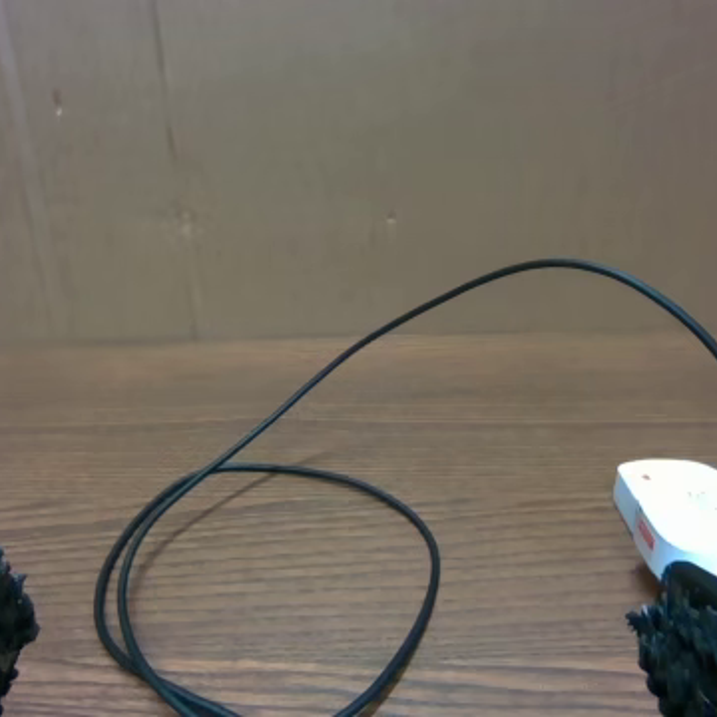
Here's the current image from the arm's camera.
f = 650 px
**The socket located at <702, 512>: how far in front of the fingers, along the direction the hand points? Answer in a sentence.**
It's 170 mm.

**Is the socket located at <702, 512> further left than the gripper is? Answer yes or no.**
no

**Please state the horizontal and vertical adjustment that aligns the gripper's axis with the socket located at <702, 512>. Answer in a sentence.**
It's 165 mm to the right and 119 mm down.

